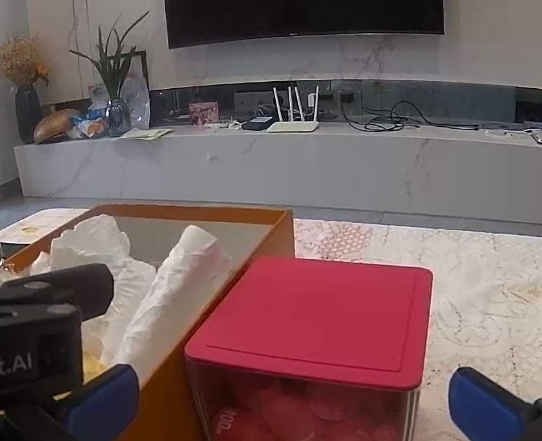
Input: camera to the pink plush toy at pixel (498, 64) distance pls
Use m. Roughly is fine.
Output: Not visible.
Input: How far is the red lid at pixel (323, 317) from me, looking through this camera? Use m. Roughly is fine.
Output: 0.3 m.
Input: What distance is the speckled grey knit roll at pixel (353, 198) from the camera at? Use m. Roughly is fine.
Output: Speckled grey knit roll not found.
